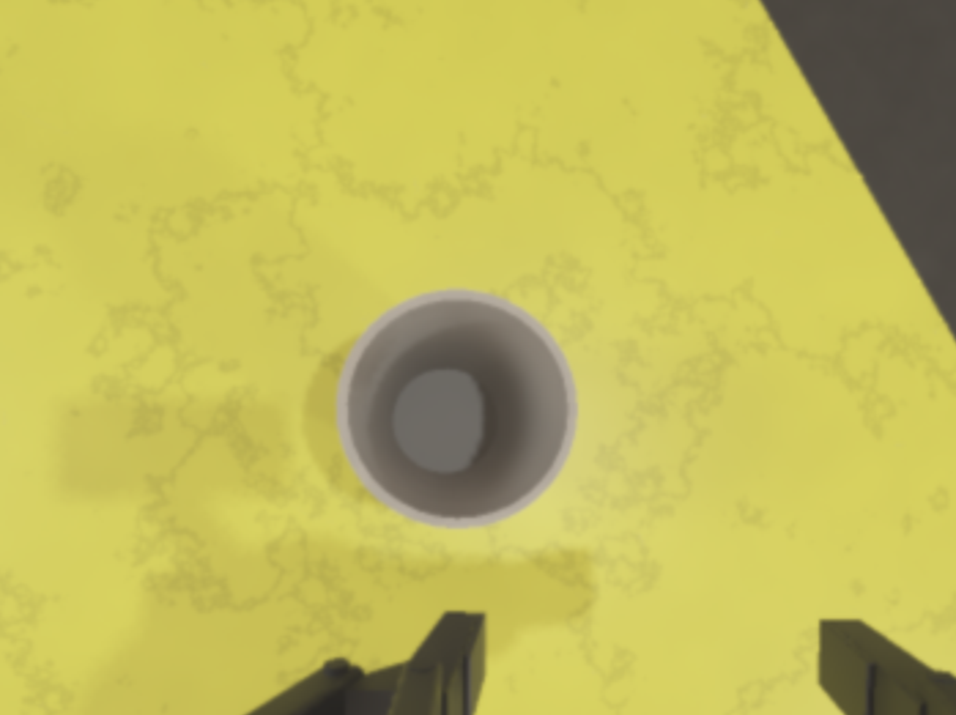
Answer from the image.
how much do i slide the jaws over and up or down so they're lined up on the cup 0.066m to the left and 0.050m up, roughly.
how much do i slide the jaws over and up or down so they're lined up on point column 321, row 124 0.121m to the left and 0.169m up, roughly.
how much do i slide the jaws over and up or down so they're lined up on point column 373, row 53 0.101m to the left and 0.201m up, roughly.
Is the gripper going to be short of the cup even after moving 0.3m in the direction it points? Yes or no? No
